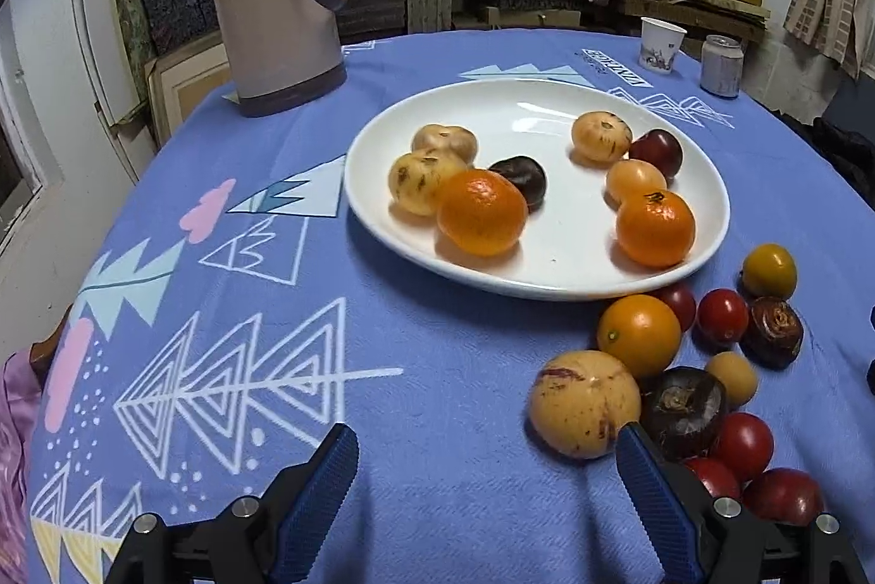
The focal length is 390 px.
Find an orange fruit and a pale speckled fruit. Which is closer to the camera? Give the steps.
Orange fruit: pixel (481, 211), depth ≈ 17.9 cm
Pale speckled fruit: pixel (583, 397), depth ≈ 13.6 cm
Depths: 13.6 < 17.9
Answer: pale speckled fruit
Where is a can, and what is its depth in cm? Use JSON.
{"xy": [720, 51], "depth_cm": 37.7}
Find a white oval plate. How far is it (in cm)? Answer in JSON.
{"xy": [569, 254], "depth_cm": 21.3}
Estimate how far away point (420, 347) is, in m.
0.185
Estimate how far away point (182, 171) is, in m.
0.306
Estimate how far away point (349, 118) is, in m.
0.342
